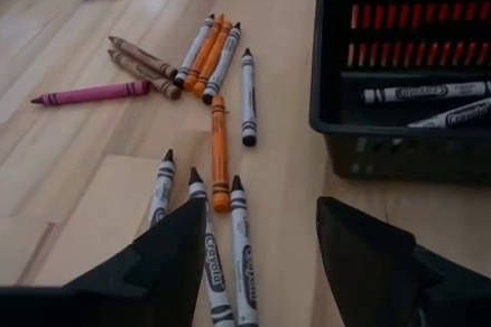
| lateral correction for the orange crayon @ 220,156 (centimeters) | left: 1.9 |
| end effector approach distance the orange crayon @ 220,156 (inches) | 3.9 |
